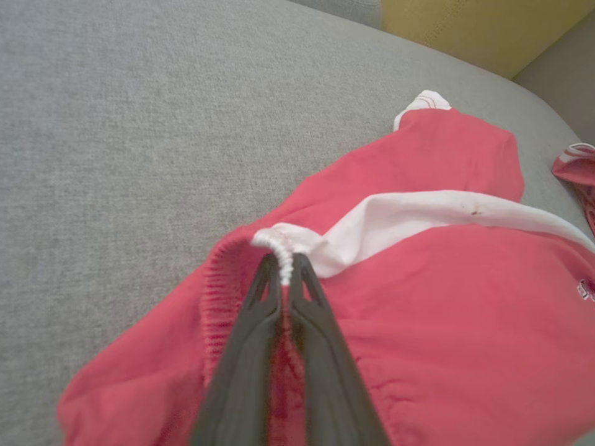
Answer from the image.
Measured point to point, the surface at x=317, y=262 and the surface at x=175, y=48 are 15.0 centimeters apart.
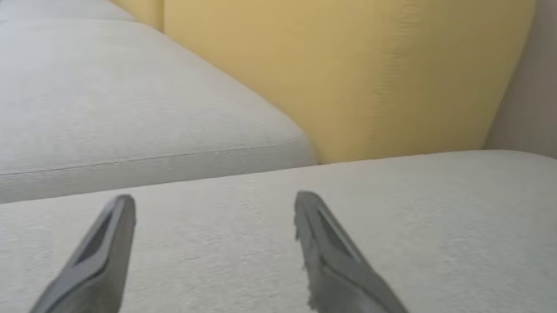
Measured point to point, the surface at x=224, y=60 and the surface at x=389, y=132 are 52.6 centimeters apart.
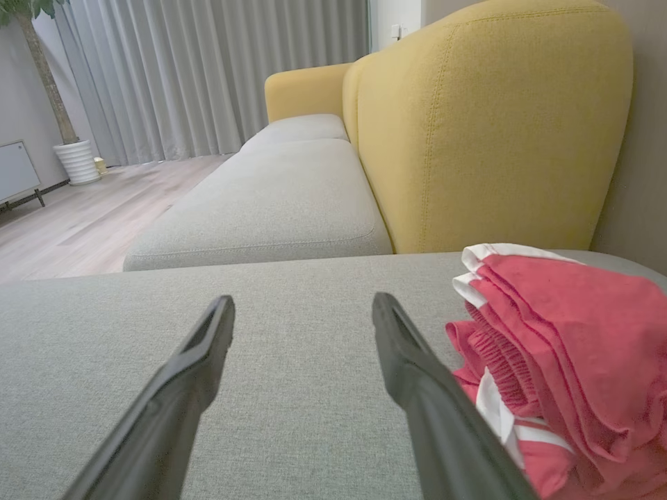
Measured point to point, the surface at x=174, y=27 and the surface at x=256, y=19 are 80.7 centimeters apart.
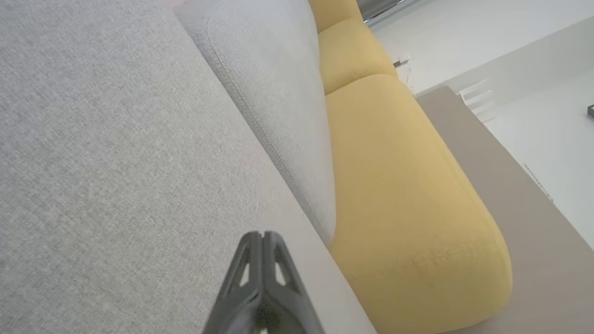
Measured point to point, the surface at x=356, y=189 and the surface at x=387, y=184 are 8.7 centimeters apart.
